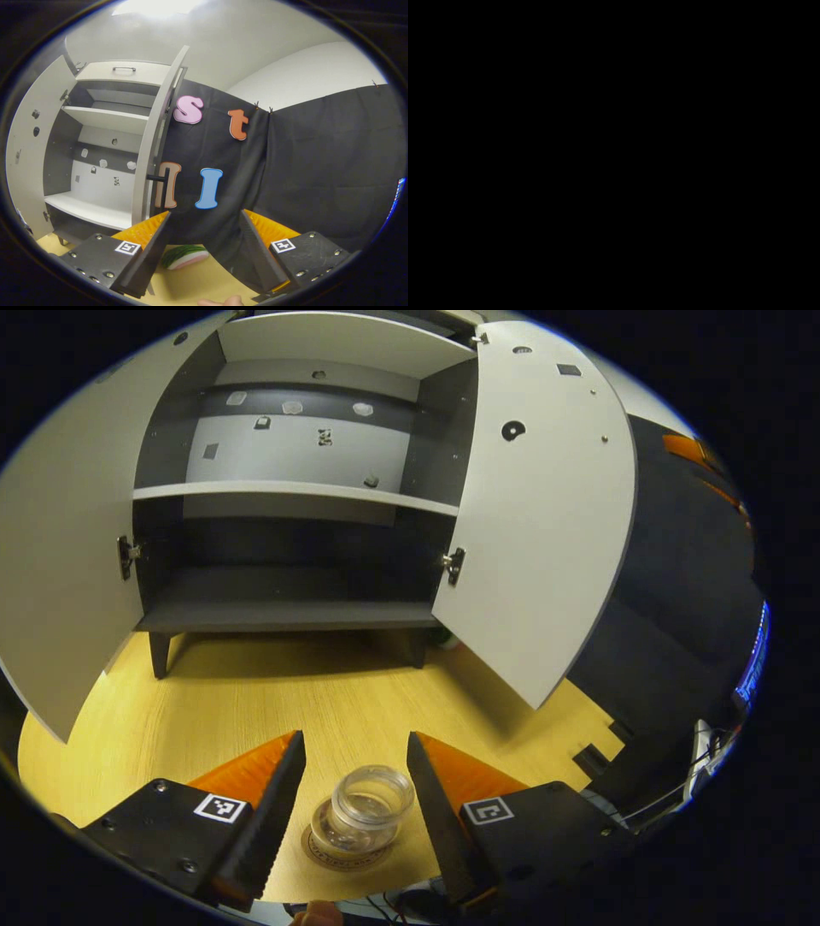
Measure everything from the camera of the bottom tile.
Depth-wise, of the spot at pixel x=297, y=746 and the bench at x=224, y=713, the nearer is the spot at pixel x=297, y=746.
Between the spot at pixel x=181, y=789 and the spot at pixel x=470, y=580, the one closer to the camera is the spot at pixel x=181, y=789.
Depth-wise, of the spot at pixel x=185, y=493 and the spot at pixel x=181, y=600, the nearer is the spot at pixel x=185, y=493.
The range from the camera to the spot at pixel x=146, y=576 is 0.245 m.
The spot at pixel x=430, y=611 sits 0.445 m from the camera.
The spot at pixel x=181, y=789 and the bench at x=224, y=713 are 0.304 m apart.
